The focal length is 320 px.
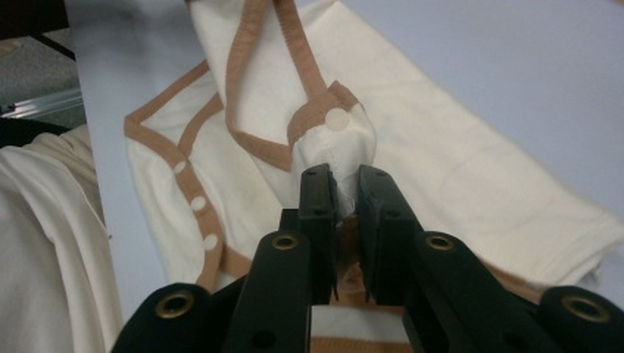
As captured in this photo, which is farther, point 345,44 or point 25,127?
point 25,127

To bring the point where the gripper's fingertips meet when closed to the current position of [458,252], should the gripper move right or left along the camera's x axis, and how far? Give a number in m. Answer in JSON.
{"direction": "right", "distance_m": 0.022}

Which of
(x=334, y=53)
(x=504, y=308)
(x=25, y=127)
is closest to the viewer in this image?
(x=504, y=308)

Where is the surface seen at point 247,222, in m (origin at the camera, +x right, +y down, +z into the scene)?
(-0.036, 0.026, 0.181)

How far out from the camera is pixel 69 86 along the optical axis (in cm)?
116.5

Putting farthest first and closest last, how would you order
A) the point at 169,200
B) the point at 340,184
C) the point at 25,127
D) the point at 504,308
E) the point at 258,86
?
the point at 25,127 > the point at 169,200 > the point at 258,86 > the point at 340,184 > the point at 504,308

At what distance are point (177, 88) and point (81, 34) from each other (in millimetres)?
128

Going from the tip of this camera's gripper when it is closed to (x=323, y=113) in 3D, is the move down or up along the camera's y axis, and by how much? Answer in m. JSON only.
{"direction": "up", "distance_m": 0.028}

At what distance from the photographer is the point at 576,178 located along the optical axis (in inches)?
7.89

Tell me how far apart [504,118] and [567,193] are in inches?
2.56

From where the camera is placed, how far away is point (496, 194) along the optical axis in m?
0.19

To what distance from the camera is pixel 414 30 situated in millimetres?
290

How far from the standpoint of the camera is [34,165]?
0.808 feet

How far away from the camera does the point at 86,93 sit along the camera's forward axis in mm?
244

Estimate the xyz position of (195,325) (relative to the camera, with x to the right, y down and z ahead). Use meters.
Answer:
(-0.019, 0.025, 0.052)

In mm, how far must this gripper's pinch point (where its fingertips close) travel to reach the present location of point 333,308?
73

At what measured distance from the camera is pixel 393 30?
0.947ft

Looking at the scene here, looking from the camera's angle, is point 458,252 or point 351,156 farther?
point 351,156

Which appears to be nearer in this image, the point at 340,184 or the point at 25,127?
the point at 340,184

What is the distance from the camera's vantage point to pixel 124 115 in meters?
0.23

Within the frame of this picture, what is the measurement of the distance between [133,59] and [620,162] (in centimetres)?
36.6

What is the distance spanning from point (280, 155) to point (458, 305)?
0.10 metres

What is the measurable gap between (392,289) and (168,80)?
240mm

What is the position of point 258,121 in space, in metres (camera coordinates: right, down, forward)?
(-0.027, -0.027, 0.161)

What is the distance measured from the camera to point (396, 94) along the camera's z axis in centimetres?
24.0

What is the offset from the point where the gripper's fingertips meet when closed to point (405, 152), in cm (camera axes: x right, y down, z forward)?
(5.3, -2.2, 9.7)

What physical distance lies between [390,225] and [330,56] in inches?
8.65
